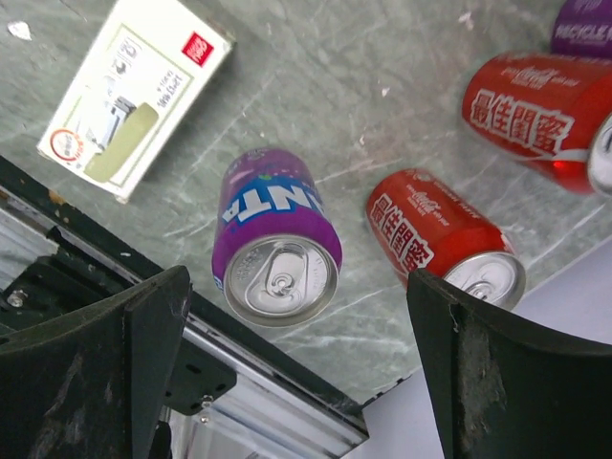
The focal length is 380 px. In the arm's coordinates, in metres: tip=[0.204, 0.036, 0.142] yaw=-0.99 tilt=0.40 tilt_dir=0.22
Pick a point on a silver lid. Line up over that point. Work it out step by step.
Silver lid: pixel (281, 279)
Where the gripper would land: (298, 240)
Error right in the image ≈ -0.009 m
Error up in the image ≈ -0.021 m
Image right, in the arm's axes = (cos(yaw), sin(yaw)) = (cos(-0.99), sin(-0.99)) = (0.549, -0.836)
Image up, in the arm's axes = (-sin(yaw), cos(yaw)) = (0.836, 0.549)
Move = error right × image right + error up × image up = -0.009 × (0.549, -0.836) + (-0.021) × (0.836, 0.549) = (-0.022, -0.004) m
New position = tip + move = (0.204, 0.036) + (-0.022, -0.004) = (0.182, 0.032) m
Distance to move = √((-0.022)² + (-0.004)²) = 0.022 m
Lined up before the move (within 0.02 m)? 0.022 ≥ 0.02, so no
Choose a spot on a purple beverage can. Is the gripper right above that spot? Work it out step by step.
Purple beverage can: pixel (277, 252)
Where the gripper would land: (298, 240)
Error right in the image ≈ -0.011 m
Error up in the image ≈ -0.005 m
Image right, in the arm's axes = (cos(yaw), sin(yaw)) = (cos(-0.99), sin(-0.99)) = (0.549, -0.836)
Image up, in the arm's axes = (-sin(yaw), cos(yaw)) = (0.836, 0.549)
Move = error right × image right + error up × image up = -0.011 × (0.549, -0.836) + (-0.005) × (0.836, 0.549) = (-0.010, 0.006) m
New position = tip + move = (0.204, 0.036) + (-0.010, 0.006) = (0.194, 0.042) m
Distance to move = √((-0.010)² + 0.006²) = 0.012 m
Lined up (within 0.02 m)? 0.012 < 0.02, so yes
